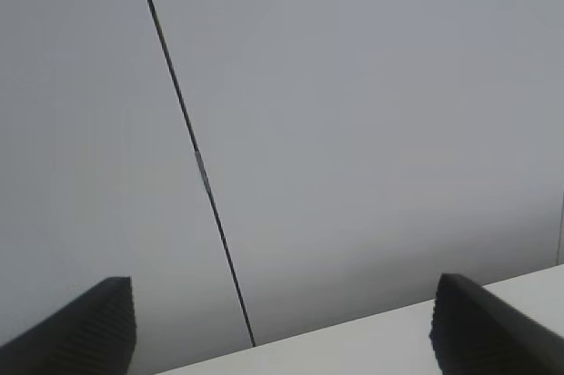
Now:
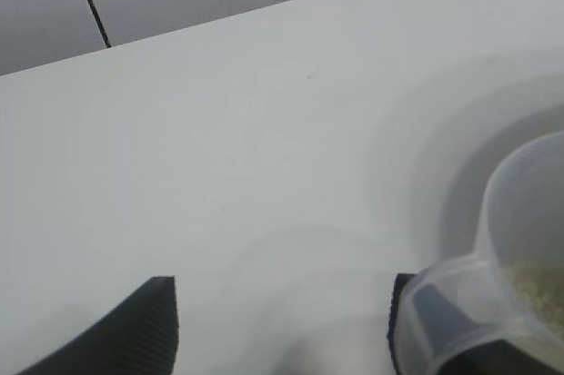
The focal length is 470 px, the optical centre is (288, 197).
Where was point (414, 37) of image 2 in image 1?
hidden
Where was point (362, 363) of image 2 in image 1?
out of view
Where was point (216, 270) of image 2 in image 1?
out of view
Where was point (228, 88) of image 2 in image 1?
out of view
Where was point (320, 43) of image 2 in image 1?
[408, 366]
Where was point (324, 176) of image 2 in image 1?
out of view
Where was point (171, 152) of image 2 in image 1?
out of view
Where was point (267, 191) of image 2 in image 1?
out of view
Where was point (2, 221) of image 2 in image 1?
out of view
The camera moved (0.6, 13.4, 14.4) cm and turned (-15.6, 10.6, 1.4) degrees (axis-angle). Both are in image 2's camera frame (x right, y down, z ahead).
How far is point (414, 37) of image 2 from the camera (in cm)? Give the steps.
In image 1: hidden, so can't triangulate
Depth by eye ≈ 31.2 cm
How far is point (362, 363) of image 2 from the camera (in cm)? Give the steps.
In image 1: out of view, so can't triangulate
Depth by eye ≈ 16.0 cm
